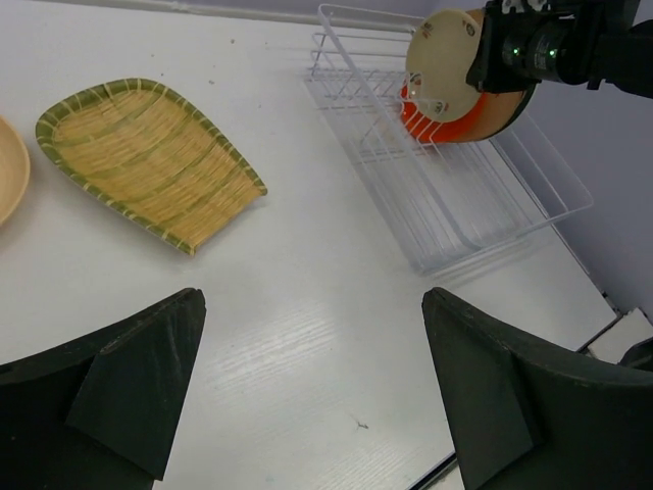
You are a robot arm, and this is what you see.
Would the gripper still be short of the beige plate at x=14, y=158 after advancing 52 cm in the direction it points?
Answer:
no
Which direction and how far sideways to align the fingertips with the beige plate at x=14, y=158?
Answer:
29.1 cm to the left
